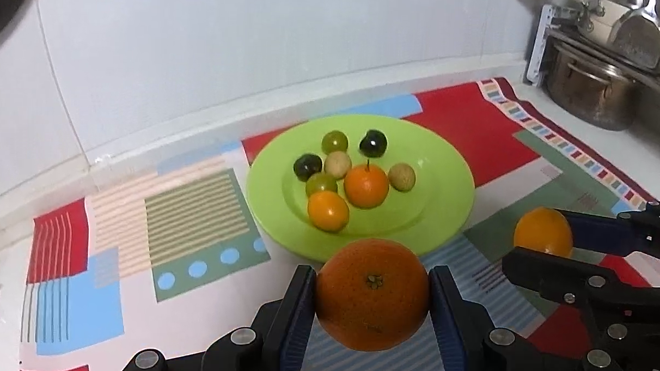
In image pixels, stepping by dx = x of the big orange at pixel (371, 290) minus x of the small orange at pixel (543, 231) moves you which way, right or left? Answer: left
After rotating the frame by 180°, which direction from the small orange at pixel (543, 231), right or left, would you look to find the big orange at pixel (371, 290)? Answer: right
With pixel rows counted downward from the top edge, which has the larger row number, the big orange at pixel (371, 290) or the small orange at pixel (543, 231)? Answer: the big orange
